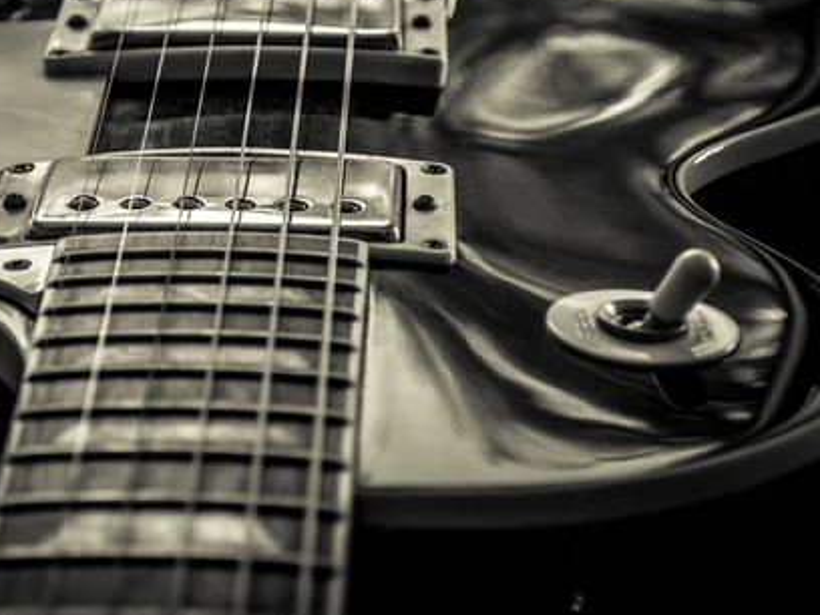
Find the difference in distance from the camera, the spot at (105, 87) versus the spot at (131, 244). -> 10.2 centimetres
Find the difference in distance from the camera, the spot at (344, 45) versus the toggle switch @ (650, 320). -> 11.7 centimetres
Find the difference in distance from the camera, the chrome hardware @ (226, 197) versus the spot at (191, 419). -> 6.9 centimetres
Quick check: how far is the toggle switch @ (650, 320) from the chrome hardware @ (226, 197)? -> 8.7 centimetres
